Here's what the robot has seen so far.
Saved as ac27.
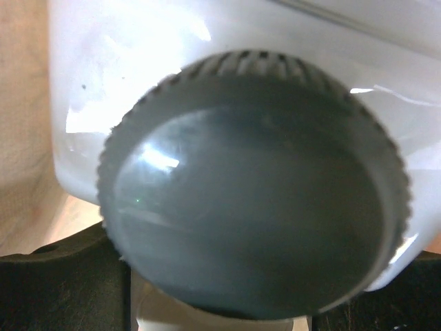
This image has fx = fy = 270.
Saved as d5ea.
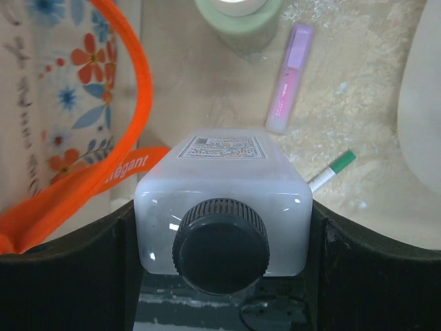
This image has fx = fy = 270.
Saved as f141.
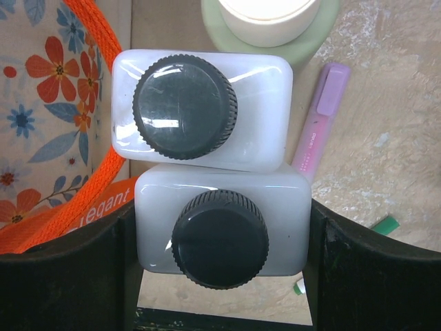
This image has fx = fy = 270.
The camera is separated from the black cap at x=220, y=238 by 0.09 m.
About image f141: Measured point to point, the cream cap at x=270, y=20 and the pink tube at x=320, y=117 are 0.15 m apart.
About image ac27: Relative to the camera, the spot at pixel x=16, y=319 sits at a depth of 0.03 m.
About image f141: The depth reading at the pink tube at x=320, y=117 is 0.24 m.
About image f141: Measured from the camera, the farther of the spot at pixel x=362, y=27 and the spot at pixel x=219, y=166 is the spot at pixel x=362, y=27.
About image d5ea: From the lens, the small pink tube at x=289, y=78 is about 0.30 m away.
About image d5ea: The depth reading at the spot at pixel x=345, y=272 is 0.08 m.
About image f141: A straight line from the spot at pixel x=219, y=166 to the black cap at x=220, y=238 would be 0.03 m long.
